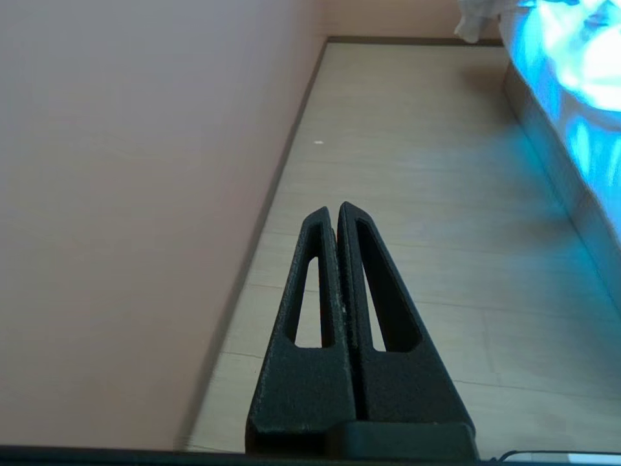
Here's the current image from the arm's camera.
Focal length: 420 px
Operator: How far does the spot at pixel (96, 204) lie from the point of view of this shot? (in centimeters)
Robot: About 44.5 centimeters
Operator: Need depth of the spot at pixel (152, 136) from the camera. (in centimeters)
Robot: About 55.6 centimeters
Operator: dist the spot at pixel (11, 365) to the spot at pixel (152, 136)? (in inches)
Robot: About 12.7 inches
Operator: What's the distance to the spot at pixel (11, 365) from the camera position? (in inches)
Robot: About 13.6 inches
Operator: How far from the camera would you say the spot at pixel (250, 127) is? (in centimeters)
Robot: About 101.4 centimeters
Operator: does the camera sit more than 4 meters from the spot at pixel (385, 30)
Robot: No
